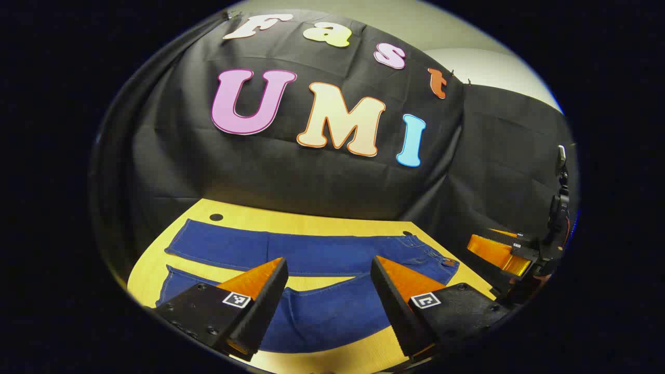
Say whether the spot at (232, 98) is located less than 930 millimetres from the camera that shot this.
Yes
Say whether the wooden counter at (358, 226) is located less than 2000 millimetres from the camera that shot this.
Yes
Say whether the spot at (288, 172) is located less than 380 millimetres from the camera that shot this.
No
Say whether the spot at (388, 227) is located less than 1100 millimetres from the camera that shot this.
Yes
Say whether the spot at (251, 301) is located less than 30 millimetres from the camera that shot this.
No
